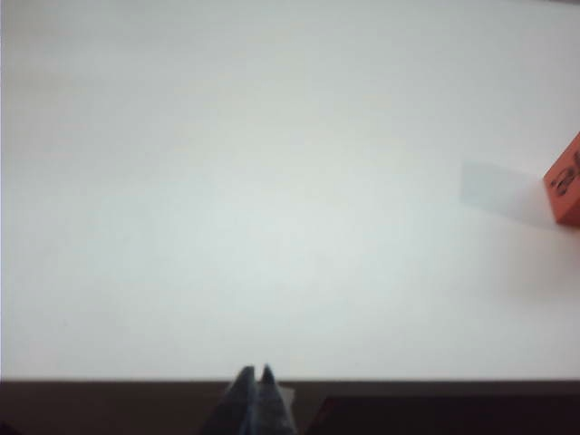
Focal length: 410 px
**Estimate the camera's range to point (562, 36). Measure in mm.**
526 mm

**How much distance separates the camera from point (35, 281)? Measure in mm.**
215 mm

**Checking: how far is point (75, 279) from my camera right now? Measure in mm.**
218 mm

